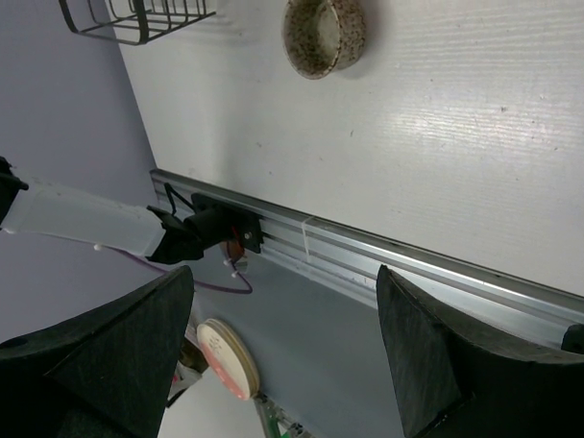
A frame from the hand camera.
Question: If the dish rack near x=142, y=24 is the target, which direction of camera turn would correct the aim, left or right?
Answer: left

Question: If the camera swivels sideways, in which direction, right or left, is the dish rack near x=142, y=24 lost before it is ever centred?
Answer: right

